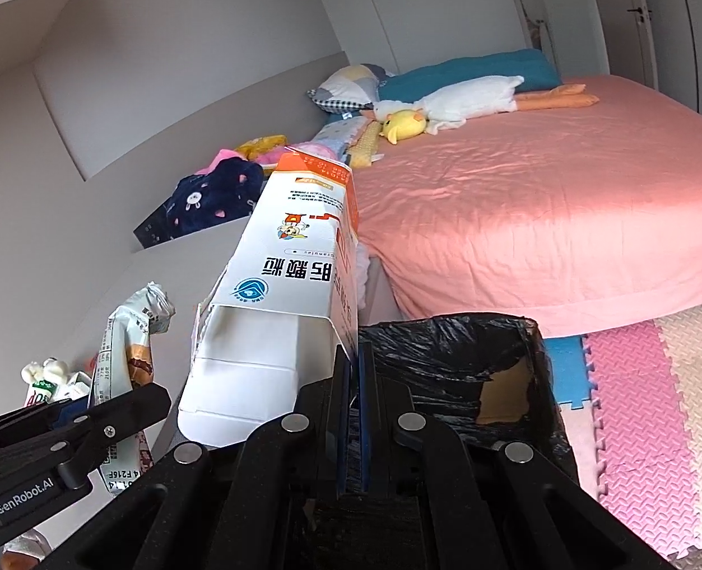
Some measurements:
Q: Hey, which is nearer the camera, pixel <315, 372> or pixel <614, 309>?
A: pixel <315, 372>
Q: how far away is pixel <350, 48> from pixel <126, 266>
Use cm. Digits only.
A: 264.5
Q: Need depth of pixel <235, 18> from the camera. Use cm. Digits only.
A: 111.6
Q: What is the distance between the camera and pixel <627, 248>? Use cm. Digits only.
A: 67.4
